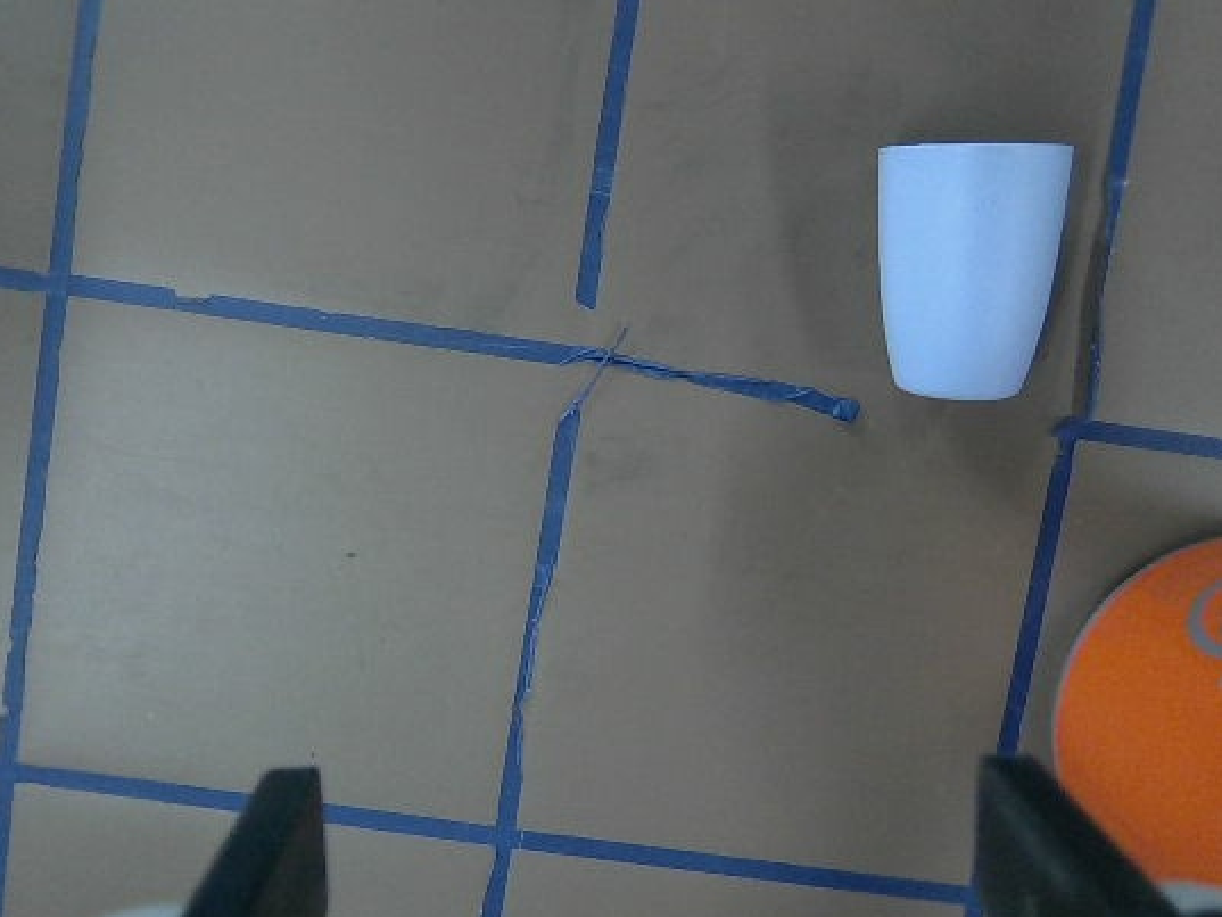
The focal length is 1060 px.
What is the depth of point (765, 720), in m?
0.516
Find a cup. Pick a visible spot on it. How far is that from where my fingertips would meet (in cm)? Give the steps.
Where the fingertips would meet: pixel (642, 784), depth ≈ 16.0 cm
Cup: pixel (972, 212), depth ≈ 42.9 cm
Ahead = object depth - fingertip depth = 42.9 - 16.0 = 26.9 cm
Right of the fingertips ≈ 15.4 cm
Down from the fingertips ≈ -13.6 cm
Straight-line distance = sqrt(ahead^2 + right^2 + down^2) = sqrt(26.9^2 + 15.4^2 + (-13.6)^2) = 33.8 cm
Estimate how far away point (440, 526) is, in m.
0.505
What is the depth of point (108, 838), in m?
0.517
